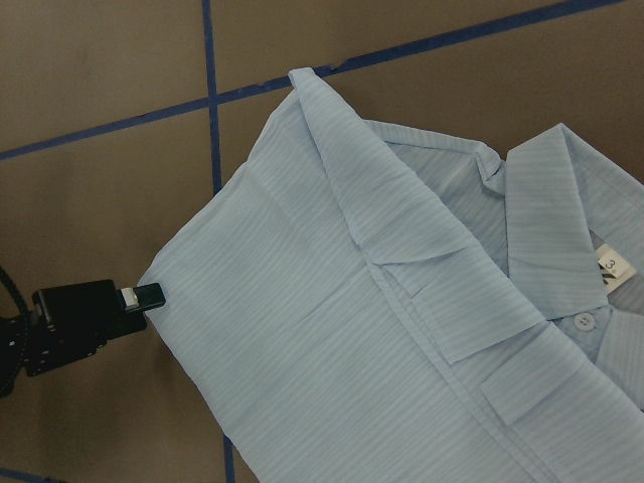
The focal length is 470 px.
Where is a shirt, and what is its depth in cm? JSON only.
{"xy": [352, 336], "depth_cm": 37.8}
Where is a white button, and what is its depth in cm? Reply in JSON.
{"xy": [585, 321], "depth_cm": 30.0}
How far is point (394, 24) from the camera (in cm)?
36.7
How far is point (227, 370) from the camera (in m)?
0.417
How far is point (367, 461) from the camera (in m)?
0.357
